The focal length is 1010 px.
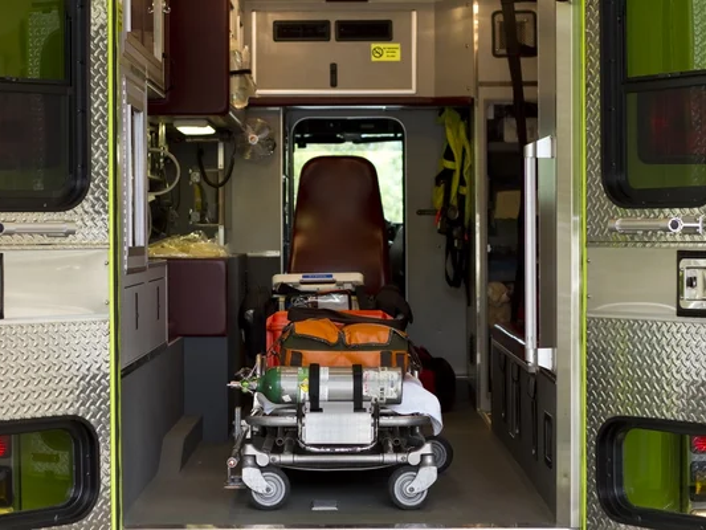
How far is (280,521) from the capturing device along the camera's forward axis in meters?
3.70

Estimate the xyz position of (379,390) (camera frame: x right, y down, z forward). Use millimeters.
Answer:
(104, 493, 3965)

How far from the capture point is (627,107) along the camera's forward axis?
3.21 m

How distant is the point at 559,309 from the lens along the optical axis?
3386 millimetres

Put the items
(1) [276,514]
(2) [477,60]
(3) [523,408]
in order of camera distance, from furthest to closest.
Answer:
(2) [477,60] > (3) [523,408] > (1) [276,514]

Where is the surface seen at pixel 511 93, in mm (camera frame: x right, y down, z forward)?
(1017, -1098, 6455)

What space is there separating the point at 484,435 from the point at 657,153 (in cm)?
272

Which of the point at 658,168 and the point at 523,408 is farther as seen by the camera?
the point at 523,408

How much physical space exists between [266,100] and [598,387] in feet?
13.7

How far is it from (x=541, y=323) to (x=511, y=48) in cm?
241

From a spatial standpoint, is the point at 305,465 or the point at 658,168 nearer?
the point at 658,168

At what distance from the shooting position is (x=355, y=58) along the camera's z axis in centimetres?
704

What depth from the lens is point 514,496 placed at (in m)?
4.10

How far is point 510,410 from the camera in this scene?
489cm

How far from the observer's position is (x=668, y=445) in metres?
3.28

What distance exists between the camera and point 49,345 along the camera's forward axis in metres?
3.13

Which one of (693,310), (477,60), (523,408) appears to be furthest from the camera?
(477,60)

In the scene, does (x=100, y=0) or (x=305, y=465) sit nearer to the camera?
(x=100, y=0)

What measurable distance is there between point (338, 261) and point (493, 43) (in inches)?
67.4

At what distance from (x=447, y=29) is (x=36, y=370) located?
4.58 m

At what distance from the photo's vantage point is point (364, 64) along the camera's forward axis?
277 inches

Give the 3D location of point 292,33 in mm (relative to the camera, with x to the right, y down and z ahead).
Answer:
(-427, -1620, 7050)

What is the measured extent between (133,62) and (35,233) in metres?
1.26
